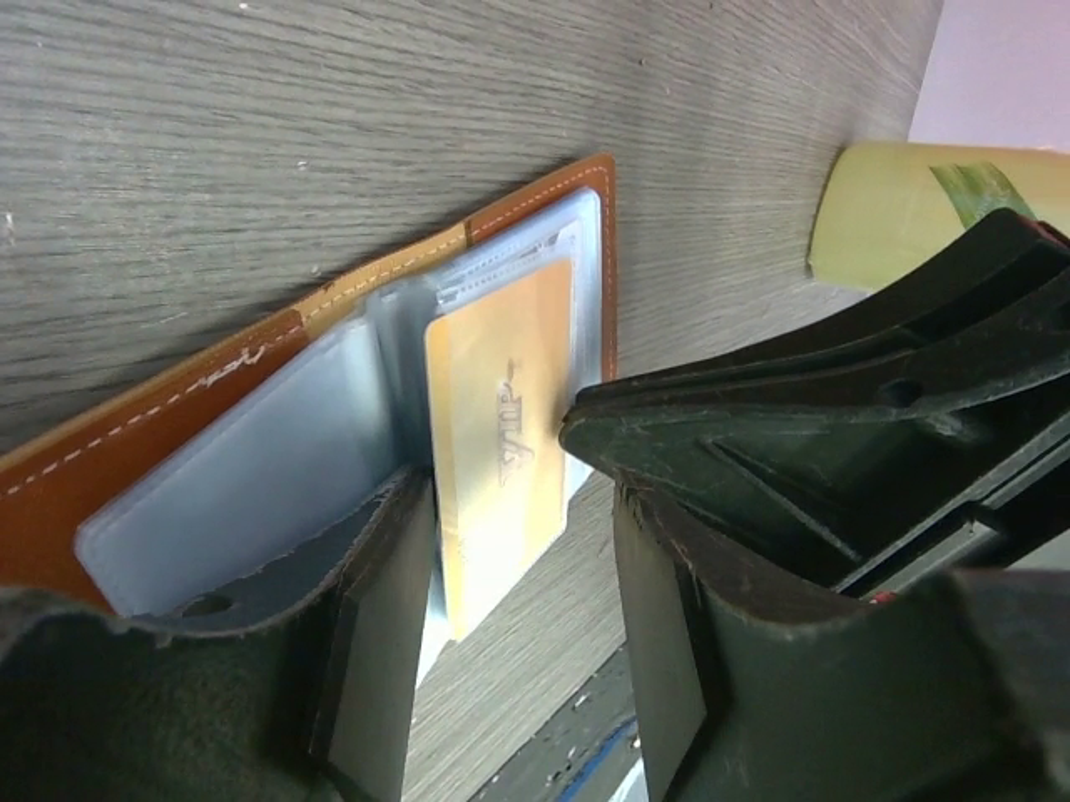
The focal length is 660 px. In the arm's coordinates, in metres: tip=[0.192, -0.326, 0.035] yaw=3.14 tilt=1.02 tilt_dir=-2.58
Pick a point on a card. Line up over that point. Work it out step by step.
Card: pixel (499, 350)
Going straight down, the gripper lands at: (485, 471)
Gap right in the image ≈ 0.004 m
Gap up in the image ≈ 0.029 m
Image right, in the arm's axes = (cos(yaw), sin(yaw)) = (cos(3.14), sin(3.14)) = (-1.000, 0.002)
Image up, in the arm's axes = (-sin(yaw), cos(yaw)) = (-0.002, -1.000)
Move = gap right * image right + gap up * image up = 0.004 * (-1.000, 0.002) + 0.029 * (-0.002, -1.000) = (-0.004, -0.029) m
Goal = tip + move = (0.192, -0.326) + (-0.004, -0.029) = (0.188, -0.355) m
Distance to move = sqrt((-0.004)^2 + (-0.029)^2) = 0.029 m
Lined up to begin with (within 0.02 m)? 0.029 >= 0.02, so no
